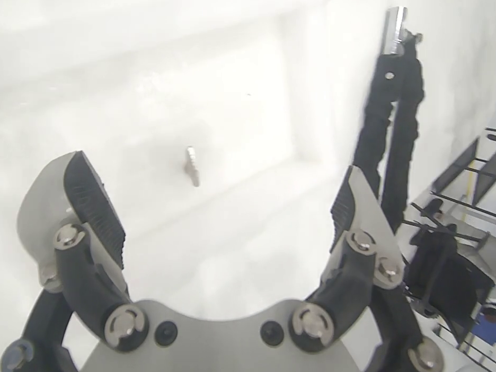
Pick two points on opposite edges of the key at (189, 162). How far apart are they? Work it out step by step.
True size ≈ 3.0 cm
Endpoints: (186, 147), (194, 186)
Apparent size = √((194 − 186)² + (186 − 147)²) = 40 px
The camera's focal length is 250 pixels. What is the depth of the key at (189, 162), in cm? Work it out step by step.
Depth = focal length × true size ÷ apparent size = 250 × 3.0 ÷ 40 = 18.8 cm
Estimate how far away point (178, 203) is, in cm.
18.8
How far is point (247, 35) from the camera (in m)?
0.188
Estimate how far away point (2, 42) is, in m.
0.121
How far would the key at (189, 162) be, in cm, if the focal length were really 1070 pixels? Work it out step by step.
Depth = focal length × true size ÷ apparent size = 1070 × 3.0 ÷ 40 = 80.2 cm
